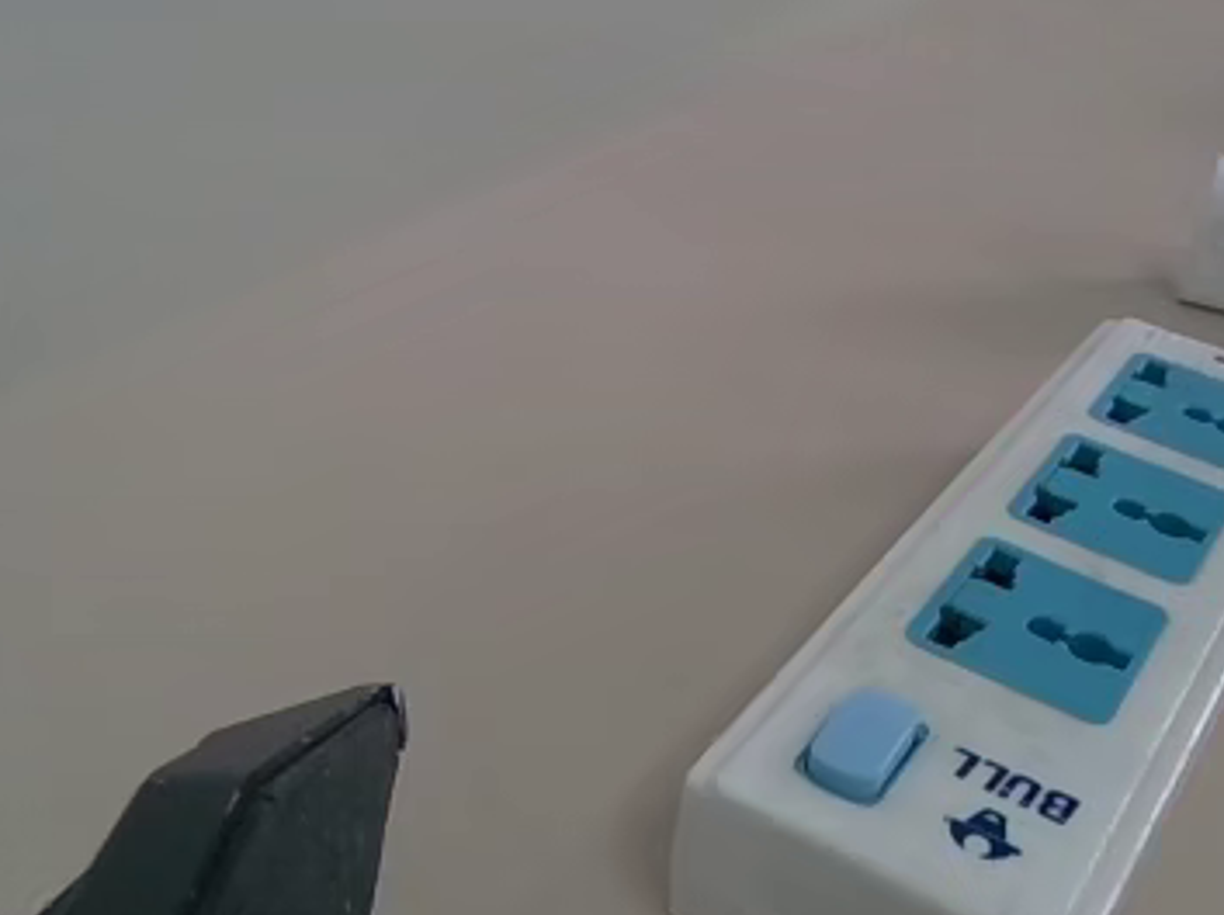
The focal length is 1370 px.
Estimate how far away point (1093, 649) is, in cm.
20.4
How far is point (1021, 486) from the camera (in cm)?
23.2
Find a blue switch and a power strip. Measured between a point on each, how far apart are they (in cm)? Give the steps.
Blue switch: at (868, 736), depth ~ 17.8 cm
Power strip: at (920, 819), depth ~ 17.2 cm
Difference in the image plane ~ 1.2 cm
Depth difference = 17.8 - 17.2 = 0.6 cm
Total distance = sqrt(difference in the image plane**2 + depth difference**2) = sqrt(1.2**2 + 0.6**2) = 1.3 cm
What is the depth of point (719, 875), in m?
0.18
